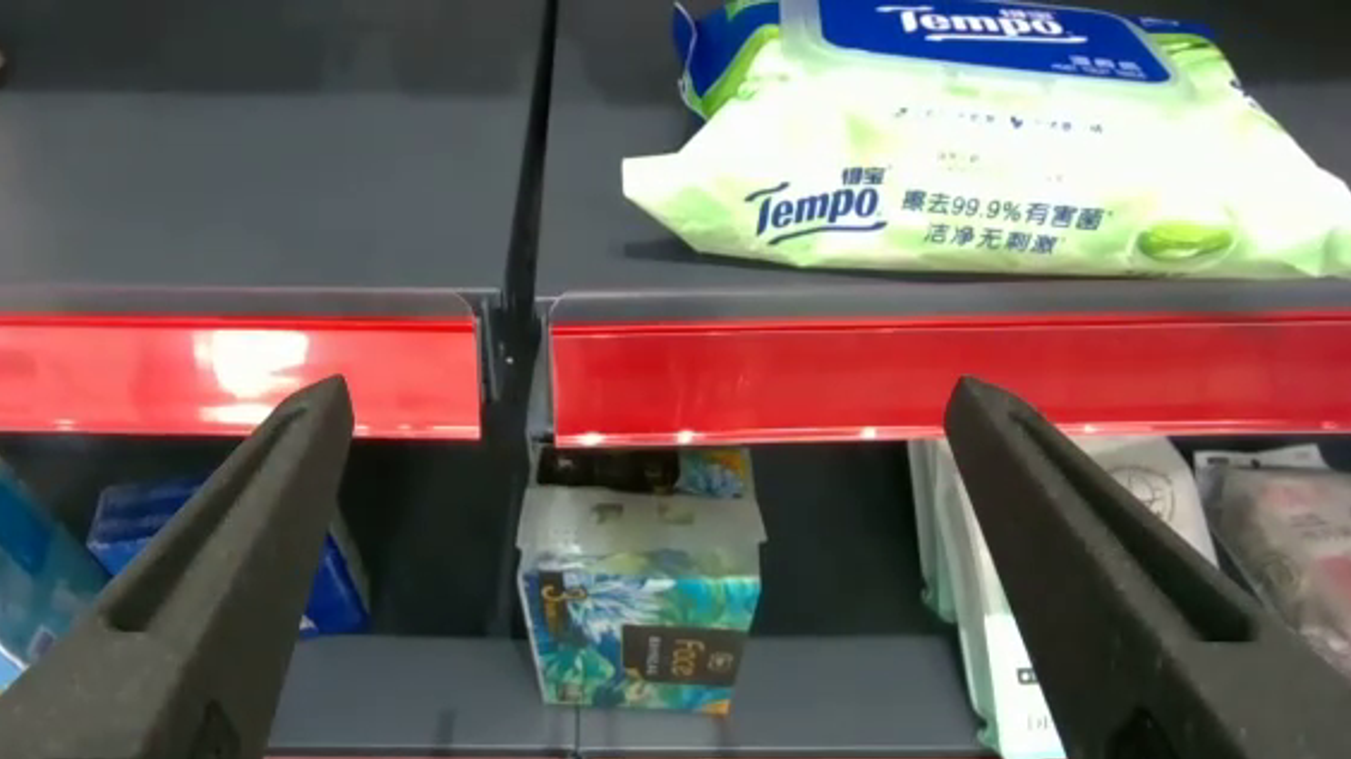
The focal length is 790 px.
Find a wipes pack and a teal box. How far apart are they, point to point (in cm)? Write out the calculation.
Wipes pack: pixel (947, 144), depth ≈ 21.3 cm
Teal box: pixel (635, 587), depth ≈ 43.7 cm
Gap in the image plane ≈ 18.0 cm
Depth gap = 43.7 - 21.3 = 22.4 cm
Distance = sqrt(gap in the image plane^2 + depth gap^2) = sqrt(18.0^2 + 22.4^2) = 28.7 cm
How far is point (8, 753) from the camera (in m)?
0.064
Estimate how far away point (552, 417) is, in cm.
25.6
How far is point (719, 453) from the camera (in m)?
0.471
